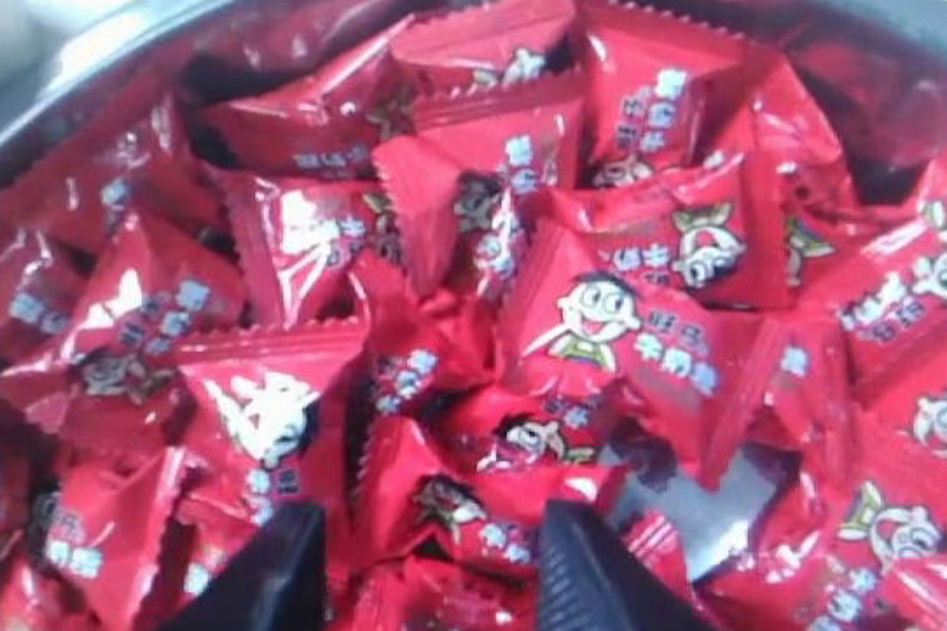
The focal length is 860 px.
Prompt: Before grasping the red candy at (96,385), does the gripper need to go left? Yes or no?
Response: yes

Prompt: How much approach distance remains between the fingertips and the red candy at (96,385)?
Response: It's 1.1 in.

